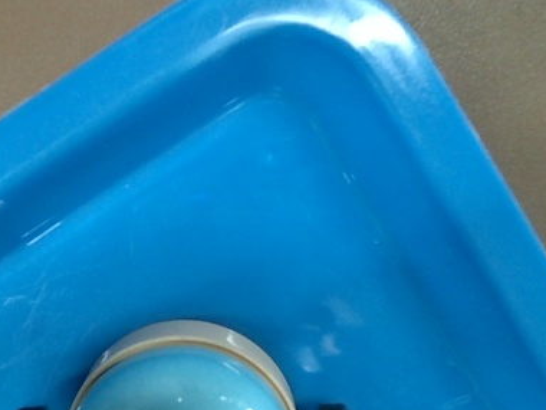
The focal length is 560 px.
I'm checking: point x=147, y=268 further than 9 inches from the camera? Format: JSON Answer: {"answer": false}
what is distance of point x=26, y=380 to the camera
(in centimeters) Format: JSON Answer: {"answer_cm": 14.9}
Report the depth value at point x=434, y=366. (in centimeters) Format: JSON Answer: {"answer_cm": 16.0}
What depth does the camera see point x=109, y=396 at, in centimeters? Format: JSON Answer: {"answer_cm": 12.5}
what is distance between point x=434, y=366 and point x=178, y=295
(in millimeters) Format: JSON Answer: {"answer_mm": 75}
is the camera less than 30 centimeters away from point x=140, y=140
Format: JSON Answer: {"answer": true}
